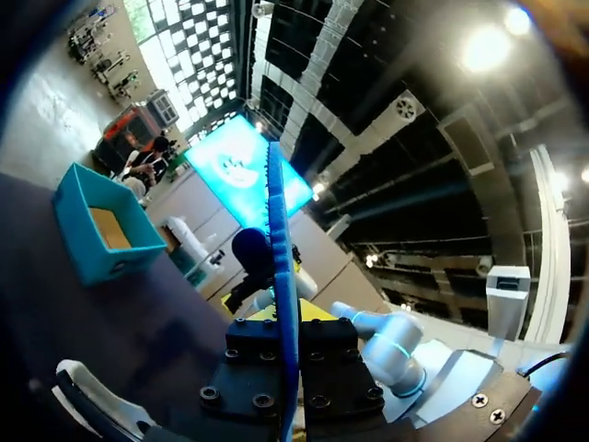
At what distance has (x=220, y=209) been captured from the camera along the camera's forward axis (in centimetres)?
238.2

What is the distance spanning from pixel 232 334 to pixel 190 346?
0.618 metres

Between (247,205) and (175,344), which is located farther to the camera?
(247,205)

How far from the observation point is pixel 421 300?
6024 mm

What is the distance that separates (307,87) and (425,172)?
3.751 metres

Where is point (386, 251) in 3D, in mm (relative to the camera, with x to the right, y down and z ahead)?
(3386, 953, 6469)

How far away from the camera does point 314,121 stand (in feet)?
17.049

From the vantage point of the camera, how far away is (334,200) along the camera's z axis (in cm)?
721.8

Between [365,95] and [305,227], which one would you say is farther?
[365,95]

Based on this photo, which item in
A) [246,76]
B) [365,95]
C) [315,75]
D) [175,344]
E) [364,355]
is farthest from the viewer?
[246,76]

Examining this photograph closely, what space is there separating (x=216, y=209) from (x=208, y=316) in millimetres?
1762

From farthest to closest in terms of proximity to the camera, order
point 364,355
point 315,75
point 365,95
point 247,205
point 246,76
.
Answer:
1. point 246,76
2. point 315,75
3. point 365,95
4. point 247,205
5. point 364,355

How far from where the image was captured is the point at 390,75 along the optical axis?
2.708 m

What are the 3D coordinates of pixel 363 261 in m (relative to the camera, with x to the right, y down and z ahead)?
(2.860, 1.444, 7.494)

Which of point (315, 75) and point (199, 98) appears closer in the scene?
point (315, 75)

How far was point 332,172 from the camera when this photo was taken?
6157 mm

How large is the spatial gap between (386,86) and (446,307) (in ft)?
23.674

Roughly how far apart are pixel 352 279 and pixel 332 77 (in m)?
4.536

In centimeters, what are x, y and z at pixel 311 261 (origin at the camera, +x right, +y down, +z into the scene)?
(21.9, 41.7, 226.0)

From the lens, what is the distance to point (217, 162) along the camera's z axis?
1482 millimetres

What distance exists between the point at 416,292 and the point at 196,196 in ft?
25.171

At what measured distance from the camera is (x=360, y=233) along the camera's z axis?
6.991 meters

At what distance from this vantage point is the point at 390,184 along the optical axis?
489.5 centimetres
